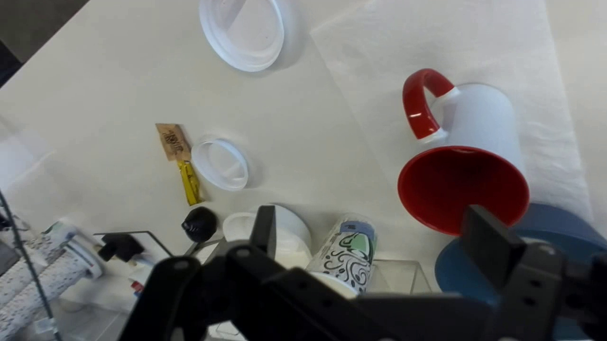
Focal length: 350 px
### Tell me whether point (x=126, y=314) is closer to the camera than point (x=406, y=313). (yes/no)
no

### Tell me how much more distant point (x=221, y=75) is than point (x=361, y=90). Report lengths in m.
0.063 m

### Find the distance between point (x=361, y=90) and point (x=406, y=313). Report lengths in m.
0.292 m

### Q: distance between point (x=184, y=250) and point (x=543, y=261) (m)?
0.821 m

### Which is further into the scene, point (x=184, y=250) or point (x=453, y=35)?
point (x=184, y=250)

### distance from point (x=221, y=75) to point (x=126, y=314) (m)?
0.849 m

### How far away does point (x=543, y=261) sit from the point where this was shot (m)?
0.109 m

